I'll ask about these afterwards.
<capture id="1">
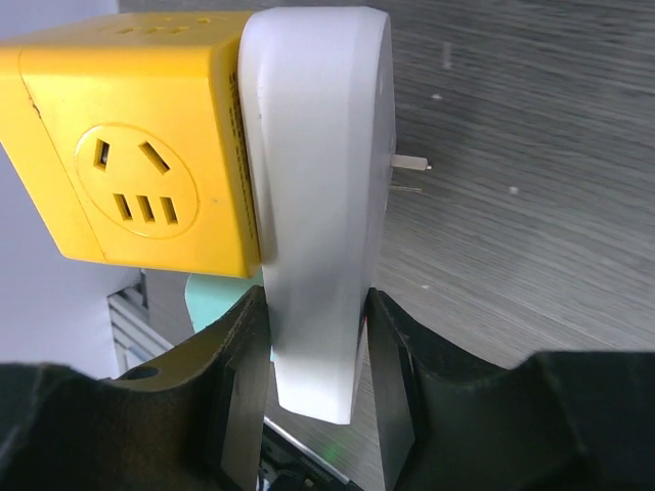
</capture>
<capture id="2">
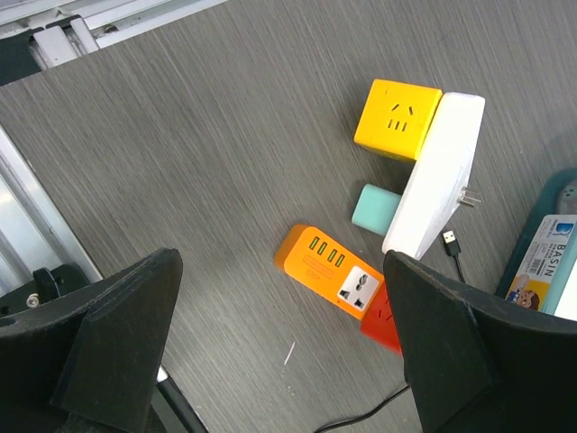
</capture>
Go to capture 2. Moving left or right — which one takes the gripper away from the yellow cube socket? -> left
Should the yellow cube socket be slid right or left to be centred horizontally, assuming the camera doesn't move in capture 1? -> right
